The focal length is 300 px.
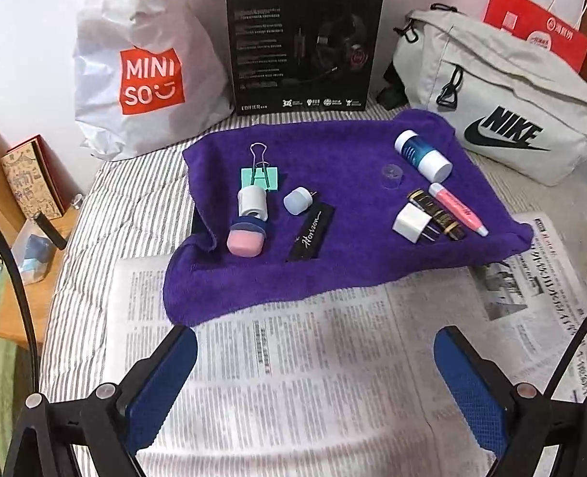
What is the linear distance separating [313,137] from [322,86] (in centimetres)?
11.4

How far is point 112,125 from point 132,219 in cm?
14.5

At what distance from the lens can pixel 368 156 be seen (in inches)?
14.48

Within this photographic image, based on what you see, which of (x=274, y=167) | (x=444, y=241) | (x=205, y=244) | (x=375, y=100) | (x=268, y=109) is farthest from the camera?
(x=375, y=100)

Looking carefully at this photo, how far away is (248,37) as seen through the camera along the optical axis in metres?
0.334

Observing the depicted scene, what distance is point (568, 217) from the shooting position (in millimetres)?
314

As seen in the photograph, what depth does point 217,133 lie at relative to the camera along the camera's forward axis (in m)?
0.352

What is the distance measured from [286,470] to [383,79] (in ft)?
1.951

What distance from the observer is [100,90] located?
0.294m

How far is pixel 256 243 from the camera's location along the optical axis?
274 mm

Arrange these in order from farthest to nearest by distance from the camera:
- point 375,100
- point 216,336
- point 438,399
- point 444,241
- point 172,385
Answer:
point 375,100, point 444,241, point 216,336, point 438,399, point 172,385

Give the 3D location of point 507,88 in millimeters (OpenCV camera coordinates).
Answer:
(299, -218, 298)

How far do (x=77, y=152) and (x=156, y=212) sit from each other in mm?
422

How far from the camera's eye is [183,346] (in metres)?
0.099

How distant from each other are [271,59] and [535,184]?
458 mm

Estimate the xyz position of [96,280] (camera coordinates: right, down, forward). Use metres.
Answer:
(-0.220, 0.045, 0.274)

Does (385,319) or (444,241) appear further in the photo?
(444,241)

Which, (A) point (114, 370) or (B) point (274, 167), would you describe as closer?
(A) point (114, 370)

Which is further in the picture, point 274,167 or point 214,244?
point 274,167

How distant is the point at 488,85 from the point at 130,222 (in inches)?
20.05

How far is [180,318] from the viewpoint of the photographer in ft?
0.788

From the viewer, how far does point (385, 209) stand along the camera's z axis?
0.314m

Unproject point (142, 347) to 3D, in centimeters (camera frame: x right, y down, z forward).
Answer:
(-13.8, 9.7, 23.0)
